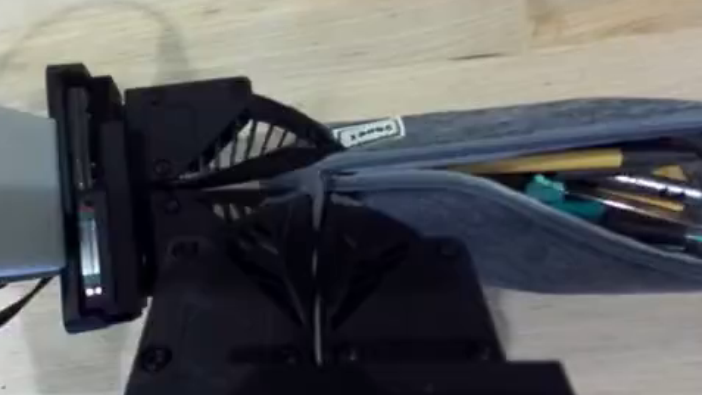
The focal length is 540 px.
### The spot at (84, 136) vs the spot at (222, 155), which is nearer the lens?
The spot at (84, 136).

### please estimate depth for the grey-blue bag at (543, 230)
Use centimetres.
Approximately 23.5 centimetres.

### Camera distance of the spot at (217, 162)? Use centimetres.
Approximately 22.8 centimetres.

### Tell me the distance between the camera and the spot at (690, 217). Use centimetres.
Approximately 26.6 centimetres.

